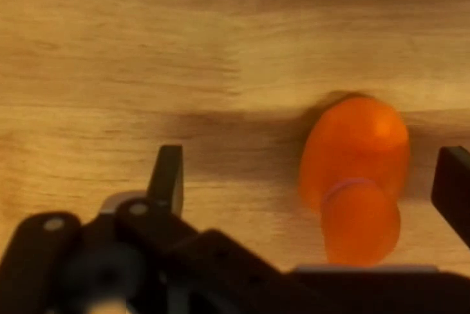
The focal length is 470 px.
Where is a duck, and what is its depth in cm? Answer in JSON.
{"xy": [353, 167], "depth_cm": 15.5}
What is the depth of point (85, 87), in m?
0.187
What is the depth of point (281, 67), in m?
0.174
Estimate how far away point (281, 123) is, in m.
0.183
